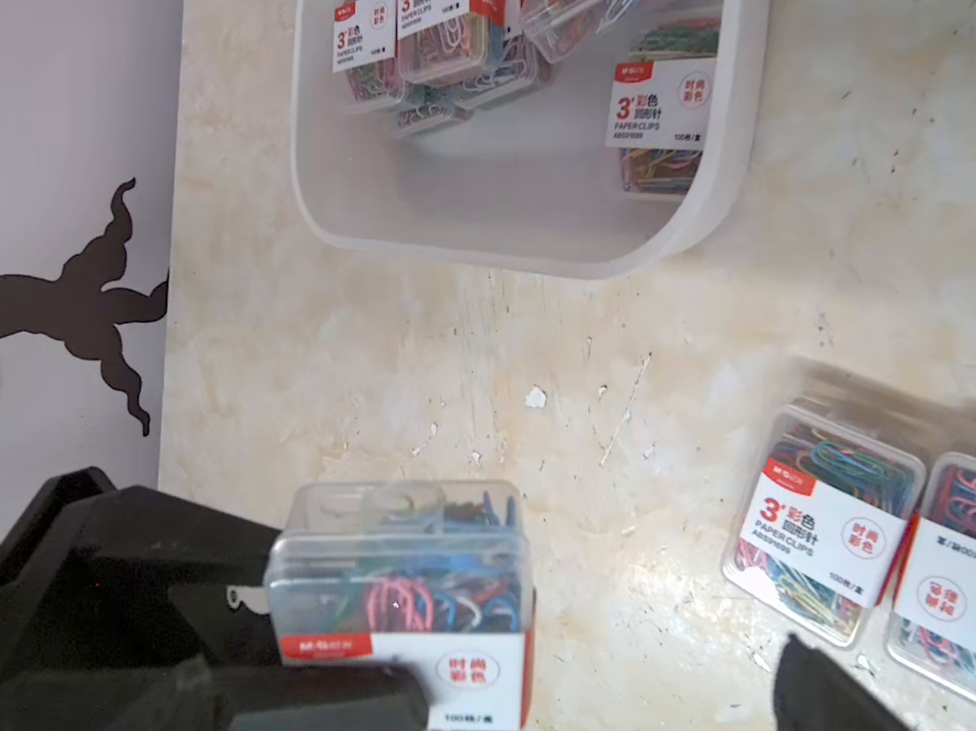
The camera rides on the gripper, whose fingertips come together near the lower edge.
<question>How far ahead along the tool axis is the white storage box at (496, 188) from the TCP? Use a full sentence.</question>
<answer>The remaining forward travel before the fingers are even with the white storage box at (496, 188) is 10.9 inches.</answer>
